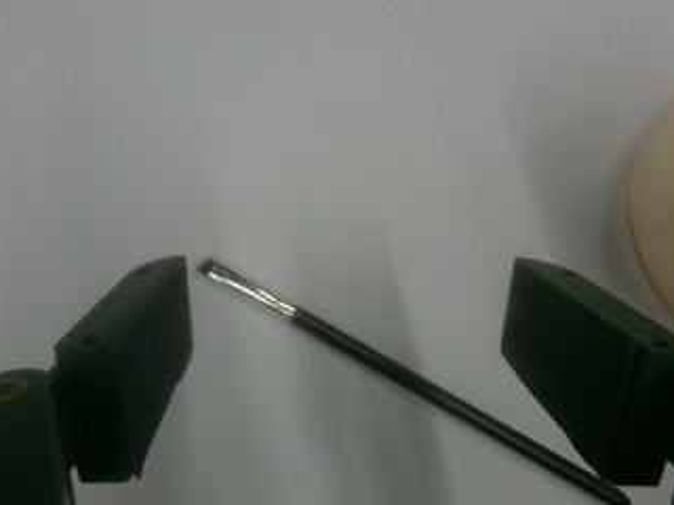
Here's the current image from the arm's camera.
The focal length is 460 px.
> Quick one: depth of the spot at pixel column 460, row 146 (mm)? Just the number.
173
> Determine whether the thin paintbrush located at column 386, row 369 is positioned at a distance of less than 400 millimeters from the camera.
yes
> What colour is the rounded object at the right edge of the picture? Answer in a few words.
Cream or beige
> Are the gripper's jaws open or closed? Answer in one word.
Open
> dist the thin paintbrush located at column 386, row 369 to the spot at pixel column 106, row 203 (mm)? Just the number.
111
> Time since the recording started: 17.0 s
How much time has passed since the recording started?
17.0 seconds have passed since the recording started.
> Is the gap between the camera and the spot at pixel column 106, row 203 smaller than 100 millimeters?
no
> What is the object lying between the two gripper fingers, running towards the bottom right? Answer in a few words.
A thin angled brush
